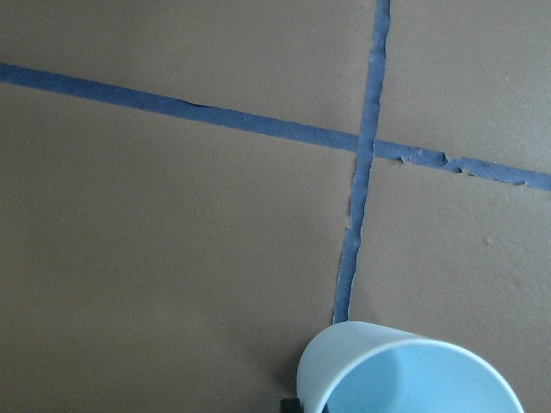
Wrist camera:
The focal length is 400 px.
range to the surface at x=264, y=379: 208mm
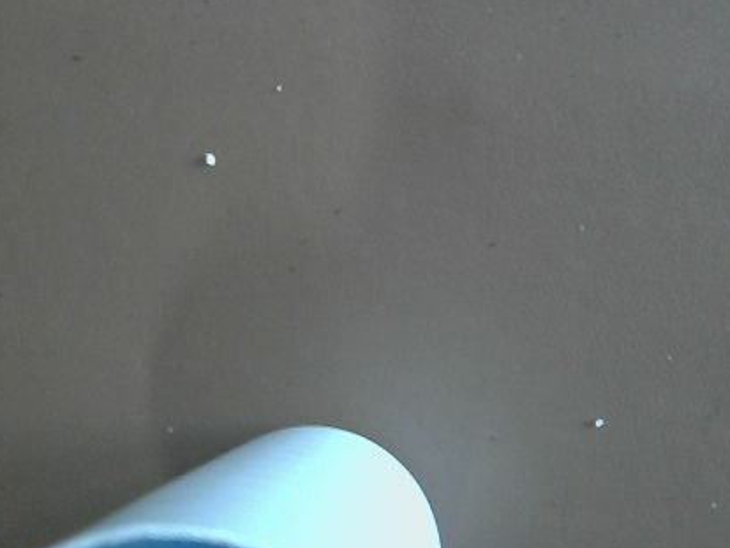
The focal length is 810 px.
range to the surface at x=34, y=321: 204mm
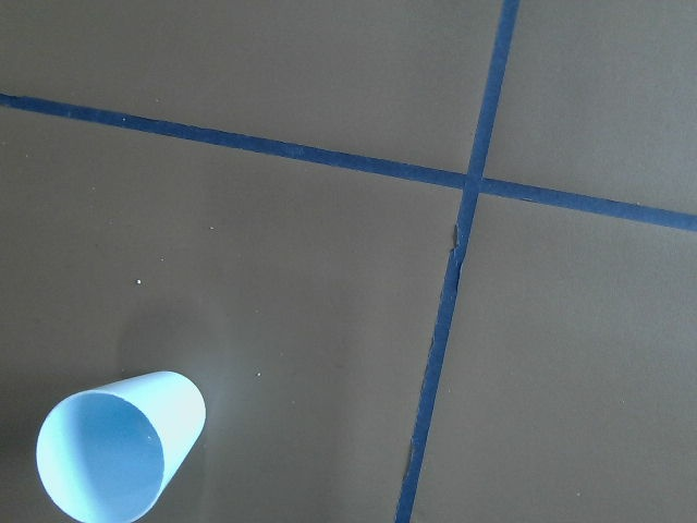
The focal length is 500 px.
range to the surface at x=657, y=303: 323mm
